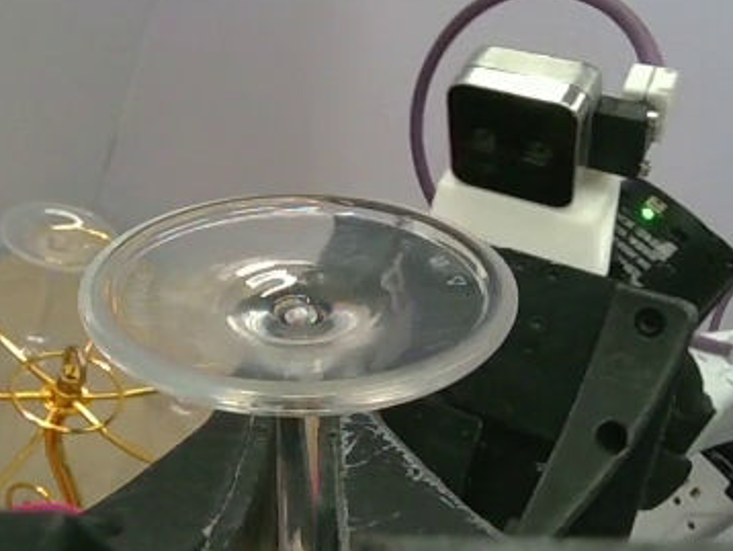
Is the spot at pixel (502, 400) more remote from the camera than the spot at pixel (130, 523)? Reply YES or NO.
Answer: YES
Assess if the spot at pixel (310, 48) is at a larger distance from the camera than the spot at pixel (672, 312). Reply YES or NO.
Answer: YES
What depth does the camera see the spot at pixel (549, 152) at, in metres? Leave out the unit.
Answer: 0.232
